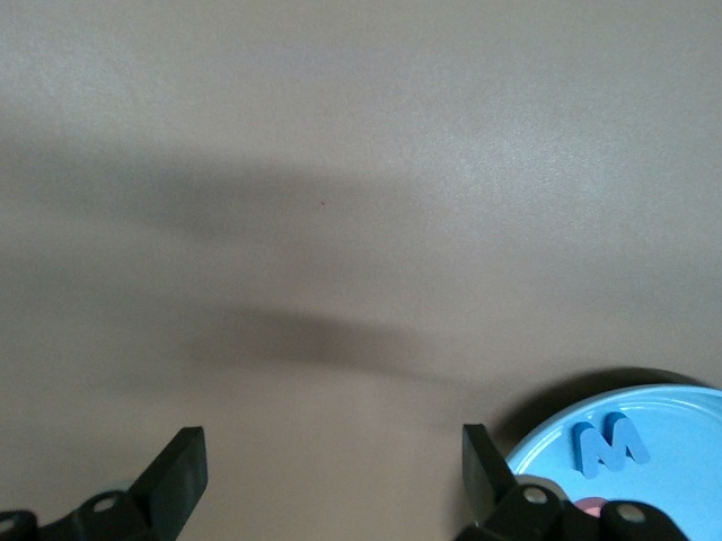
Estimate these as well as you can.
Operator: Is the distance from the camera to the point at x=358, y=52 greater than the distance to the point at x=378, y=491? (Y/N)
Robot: N
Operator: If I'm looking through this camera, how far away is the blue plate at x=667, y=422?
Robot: 24.4 cm, roughly.
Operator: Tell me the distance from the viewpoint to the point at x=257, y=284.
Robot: 23.9 cm or so.
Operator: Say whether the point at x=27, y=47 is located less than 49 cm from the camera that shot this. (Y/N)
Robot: Y
